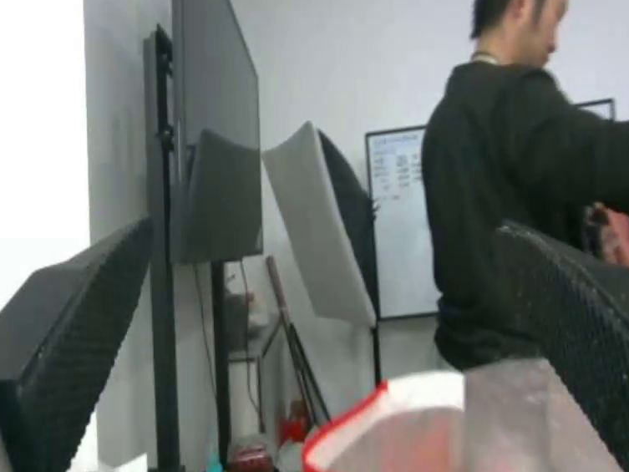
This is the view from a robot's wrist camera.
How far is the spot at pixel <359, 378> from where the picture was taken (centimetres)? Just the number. 294.7
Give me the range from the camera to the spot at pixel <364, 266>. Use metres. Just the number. 1.779
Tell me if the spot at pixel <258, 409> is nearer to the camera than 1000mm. no
